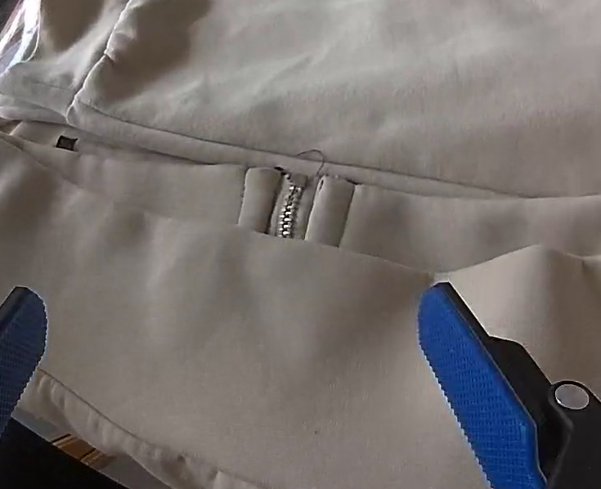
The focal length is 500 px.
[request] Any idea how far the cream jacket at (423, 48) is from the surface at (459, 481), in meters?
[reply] My estimate is 0.152 m.
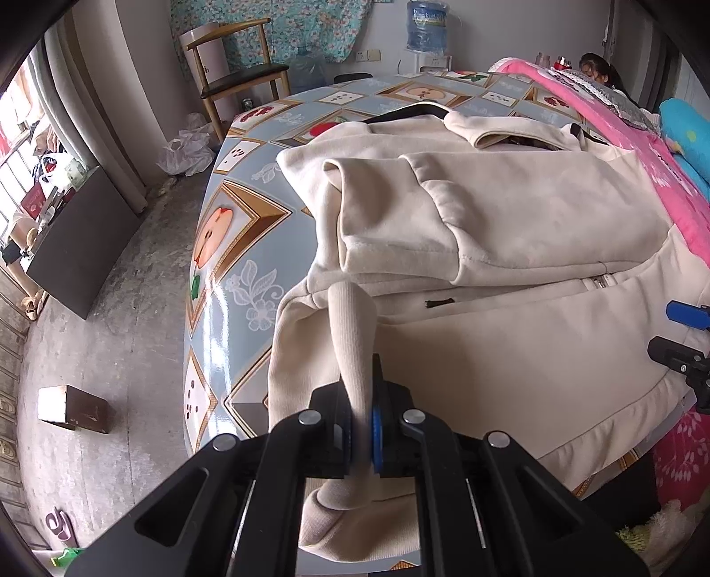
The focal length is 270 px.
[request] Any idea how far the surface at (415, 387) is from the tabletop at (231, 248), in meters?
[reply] My estimate is 0.162 m.
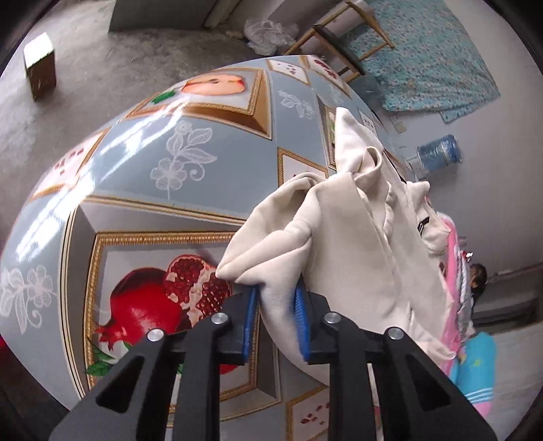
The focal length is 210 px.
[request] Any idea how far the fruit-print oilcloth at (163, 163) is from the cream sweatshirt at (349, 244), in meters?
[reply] My estimate is 0.140 m.
